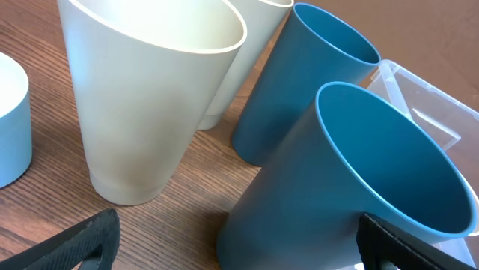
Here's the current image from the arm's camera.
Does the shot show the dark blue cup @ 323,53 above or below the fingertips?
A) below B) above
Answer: B)
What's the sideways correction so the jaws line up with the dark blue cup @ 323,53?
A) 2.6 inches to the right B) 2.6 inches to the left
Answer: A)
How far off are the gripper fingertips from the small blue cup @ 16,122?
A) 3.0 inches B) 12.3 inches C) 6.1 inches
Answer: C)
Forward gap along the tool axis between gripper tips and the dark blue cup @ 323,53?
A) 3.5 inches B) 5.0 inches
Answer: B)
